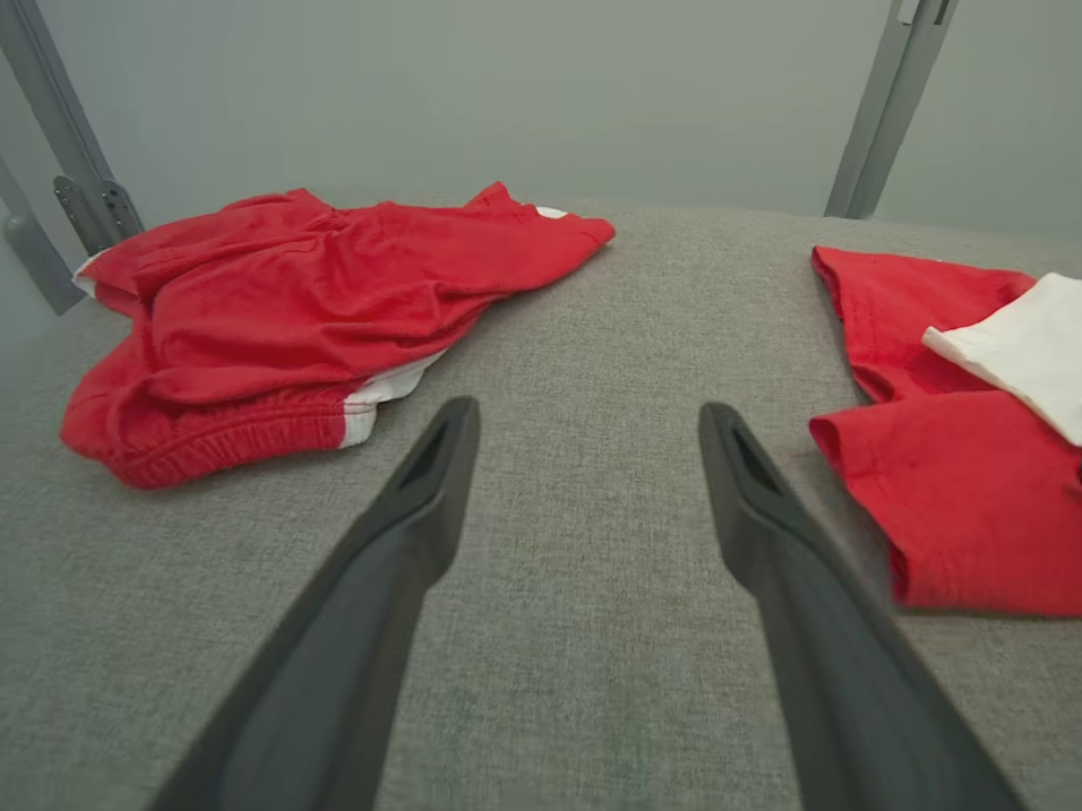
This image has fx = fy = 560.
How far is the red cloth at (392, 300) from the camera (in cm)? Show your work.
Actual size ≈ 23.5 cm
Edge pixels: (95, 367), (588, 257)
Size in the image = sqrt((588 - 95)^2 + (367 - 257)^2) = 505 px
Depth = focal length * actual size / size in the image = 560 * 23.5 / 505 = 26.1 cm
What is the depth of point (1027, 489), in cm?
19.5
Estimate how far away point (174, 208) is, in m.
0.686
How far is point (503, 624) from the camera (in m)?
0.173
